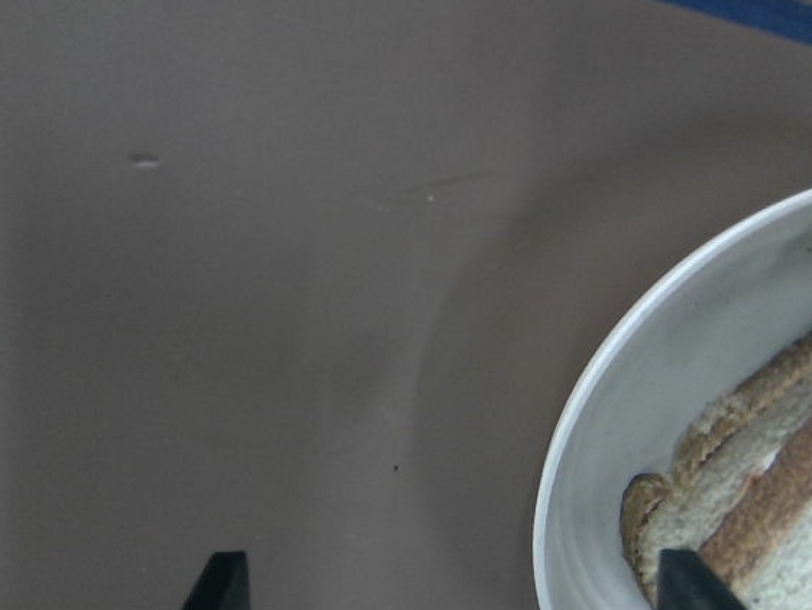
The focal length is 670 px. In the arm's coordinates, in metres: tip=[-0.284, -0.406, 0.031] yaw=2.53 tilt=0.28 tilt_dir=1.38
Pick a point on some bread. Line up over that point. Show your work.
Bread: at (756, 494)
Going straight down, the gripper lands at: (420, 473)
Error right in the image: about 0.089 m
Error up in the image: about 0.002 m
Image right, in the arm's axes = (cos(yaw), sin(yaw)) = (cos(2.53), sin(2.53)) = (-0.819, 0.574)
Image up, in the arm's axes = (-sin(yaw), cos(yaw)) = (-0.574, -0.819)
Move = error right * image right + error up * image up = 0.089 * (-0.819, 0.574) + 0.002 * (-0.574, -0.819) = (-0.074, 0.049) m
New position = tip + move = (-0.284, -0.406) + (-0.074, 0.049) = (-0.358, -0.357) m
Distance to move = sqrt((-0.074)^2 + 0.049^2) = 0.089 m
Lined up to begin with (within 0.02 m)? 0.089 >= 0.02, so no
